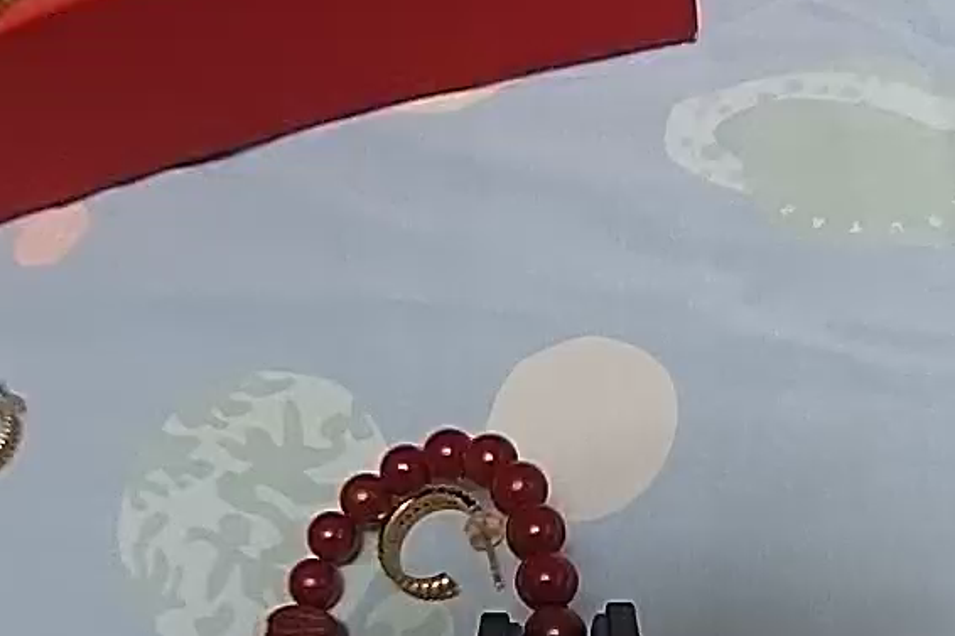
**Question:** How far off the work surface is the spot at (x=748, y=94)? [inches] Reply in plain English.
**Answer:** Measured up from the work surface, the spot at (x=748, y=94) is at 0.0 inches.

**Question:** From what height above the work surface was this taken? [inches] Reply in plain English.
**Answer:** The camera is 5.6 inches above the work surface.

